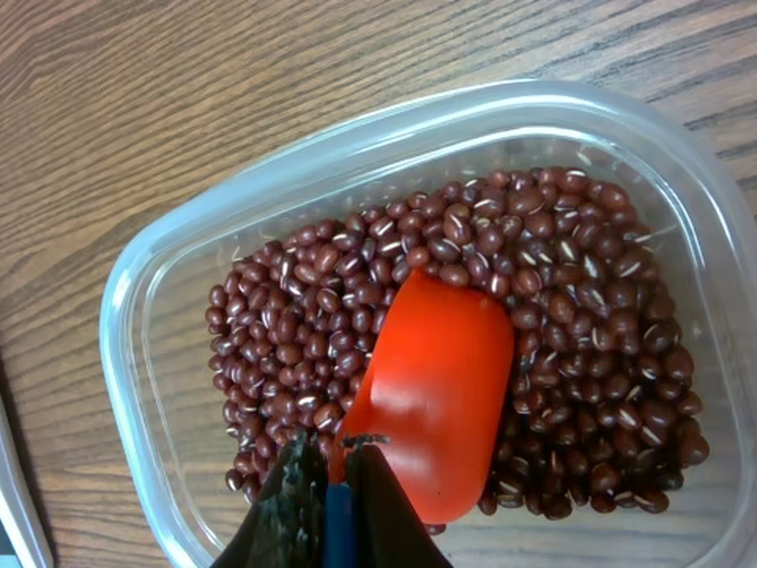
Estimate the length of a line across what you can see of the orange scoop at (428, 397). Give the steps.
Real span ~ 3.5 cm
Edges: (367, 372), (497, 425)
Span in the image = sqrt((497 - 367)**2 + (425 - 372)**2) = 140 px
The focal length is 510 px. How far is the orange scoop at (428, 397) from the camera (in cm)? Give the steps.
Distance from the camera = focal length * real span / span in the image = 510 * 3.5 / 140 = 12.8 cm
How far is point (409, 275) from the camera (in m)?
0.138
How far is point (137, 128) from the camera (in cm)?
22.8
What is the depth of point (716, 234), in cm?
14.0
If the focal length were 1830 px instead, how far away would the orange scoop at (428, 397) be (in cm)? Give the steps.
Distance from the camera = focal length * real span / span in the image = 1830 * 3.5 / 140 = 45.8 cm
